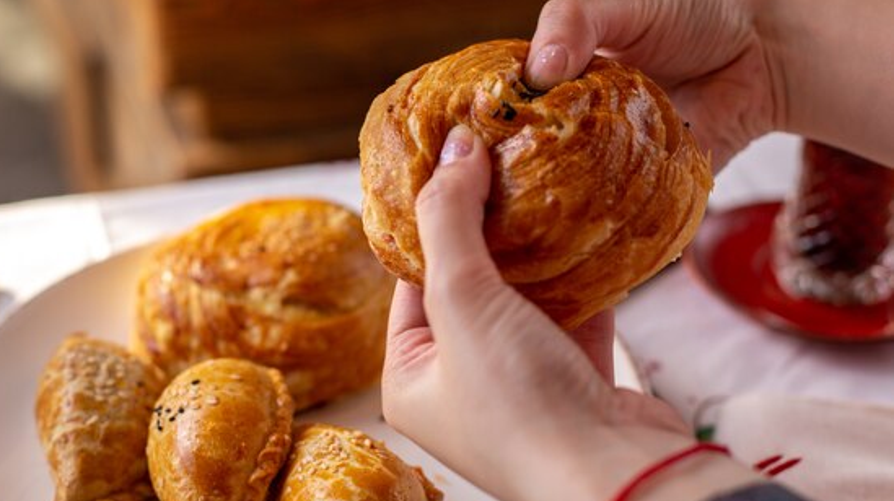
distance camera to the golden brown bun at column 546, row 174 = 0.517 m
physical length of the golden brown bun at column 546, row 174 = 0.110 m
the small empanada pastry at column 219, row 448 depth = 0.575 m
